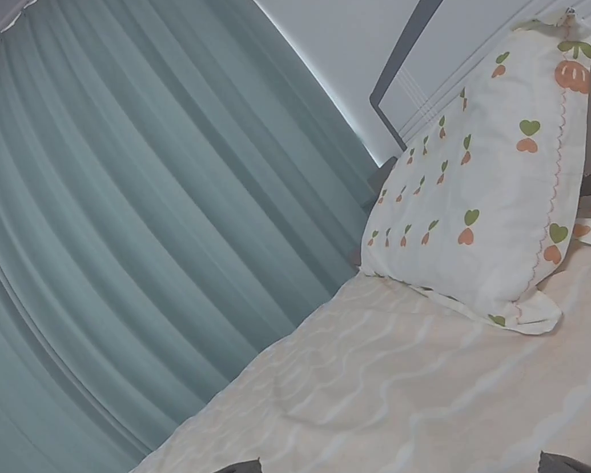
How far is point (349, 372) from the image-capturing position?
39.3cm

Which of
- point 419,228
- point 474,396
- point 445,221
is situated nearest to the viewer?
point 474,396

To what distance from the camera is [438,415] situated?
19.8 cm

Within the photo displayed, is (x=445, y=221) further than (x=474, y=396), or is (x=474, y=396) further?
(x=445, y=221)

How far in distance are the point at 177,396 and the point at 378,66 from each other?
4.824 feet

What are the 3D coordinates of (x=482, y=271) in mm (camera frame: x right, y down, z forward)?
(194, 29, 269)

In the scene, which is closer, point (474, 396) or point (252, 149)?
point (474, 396)

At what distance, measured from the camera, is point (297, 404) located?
0.428m

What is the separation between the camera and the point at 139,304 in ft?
4.102

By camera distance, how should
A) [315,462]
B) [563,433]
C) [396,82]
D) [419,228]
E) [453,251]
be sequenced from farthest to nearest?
[396,82]
[419,228]
[453,251]
[315,462]
[563,433]

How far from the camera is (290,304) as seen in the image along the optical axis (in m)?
1.283

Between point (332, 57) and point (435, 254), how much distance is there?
0.958 meters

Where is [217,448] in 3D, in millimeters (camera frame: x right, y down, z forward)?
(-188, 411, 519)

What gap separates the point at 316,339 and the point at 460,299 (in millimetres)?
411

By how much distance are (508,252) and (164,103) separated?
145.0 cm

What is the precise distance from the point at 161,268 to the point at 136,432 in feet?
2.630

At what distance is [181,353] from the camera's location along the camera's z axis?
124.3cm

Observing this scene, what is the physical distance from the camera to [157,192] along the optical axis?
1.282m

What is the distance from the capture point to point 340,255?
1.325m

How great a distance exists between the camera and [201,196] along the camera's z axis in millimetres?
1289

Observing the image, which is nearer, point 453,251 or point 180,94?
point 453,251

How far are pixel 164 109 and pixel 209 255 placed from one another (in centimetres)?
66.6

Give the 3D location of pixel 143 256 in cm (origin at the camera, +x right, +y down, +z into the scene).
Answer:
(-64.8, 5.9, 126.4)
